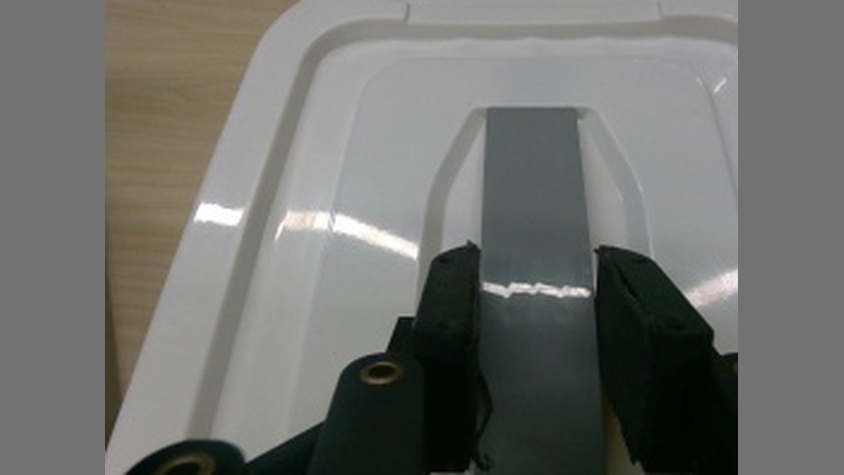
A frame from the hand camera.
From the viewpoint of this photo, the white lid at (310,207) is 19.2 cm away.
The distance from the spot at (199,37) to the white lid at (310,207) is 21.6 cm.
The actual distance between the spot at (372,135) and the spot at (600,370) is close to 13.4 cm.
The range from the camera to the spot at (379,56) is 22.3 cm.
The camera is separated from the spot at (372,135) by 20.3 cm.
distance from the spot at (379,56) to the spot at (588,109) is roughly 9.0 cm
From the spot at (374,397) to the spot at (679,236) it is 13.1 cm.
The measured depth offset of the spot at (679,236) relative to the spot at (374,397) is 9.3 cm.
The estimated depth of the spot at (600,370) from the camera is 9.9 cm.
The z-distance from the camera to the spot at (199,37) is 34.8 cm.
